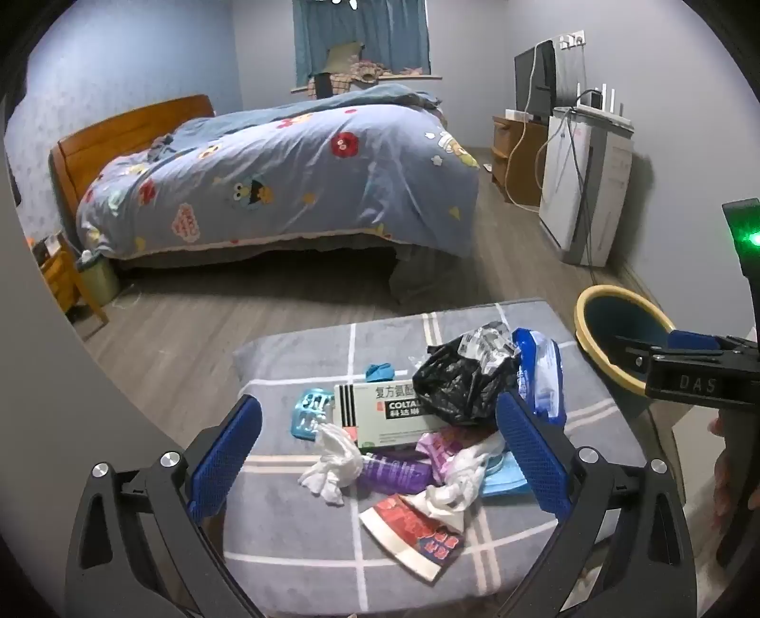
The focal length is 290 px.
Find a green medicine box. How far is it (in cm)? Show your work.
Location: (375, 414)
Opposite edges: (337, 419), (423, 408)
Apparent size = sqrt((423 - 337)^2 + (419 - 408)^2) = 87 px
Actual size ≈ 9.3 cm
Distance = focal length * actual size / apparent size = 290 * 9.3 / 87 = 31.0 cm
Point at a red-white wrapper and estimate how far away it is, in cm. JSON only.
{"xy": [413, 535], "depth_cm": 21.8}
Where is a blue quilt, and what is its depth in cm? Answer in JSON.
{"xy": [285, 181], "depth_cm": 74.1}
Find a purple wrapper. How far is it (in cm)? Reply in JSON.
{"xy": [394, 473], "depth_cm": 26.4}
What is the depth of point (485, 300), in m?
0.856
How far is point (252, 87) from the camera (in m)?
2.482
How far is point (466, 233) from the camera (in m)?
0.728
